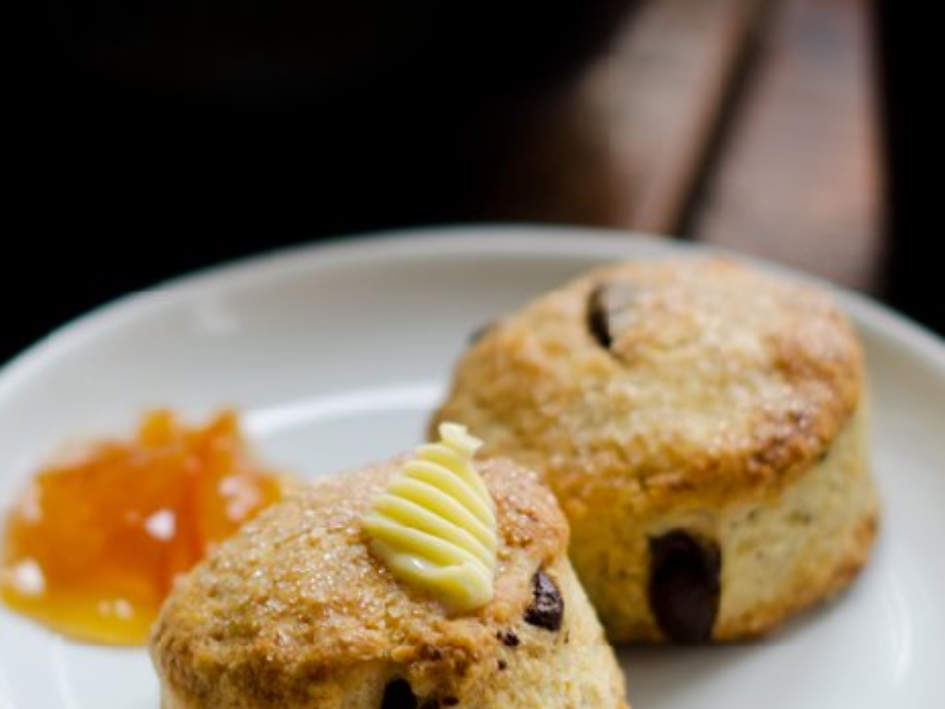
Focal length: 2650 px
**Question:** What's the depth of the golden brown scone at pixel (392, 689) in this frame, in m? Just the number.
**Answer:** 0.330

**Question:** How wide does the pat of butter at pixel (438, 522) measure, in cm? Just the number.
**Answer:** 1.7

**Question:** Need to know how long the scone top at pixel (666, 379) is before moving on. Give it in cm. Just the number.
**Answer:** 6.0

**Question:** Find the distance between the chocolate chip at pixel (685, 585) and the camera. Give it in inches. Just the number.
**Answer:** 14.5

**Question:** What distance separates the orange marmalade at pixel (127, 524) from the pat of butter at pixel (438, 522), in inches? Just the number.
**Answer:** 2.9

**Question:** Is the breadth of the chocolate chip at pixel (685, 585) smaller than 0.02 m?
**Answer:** yes

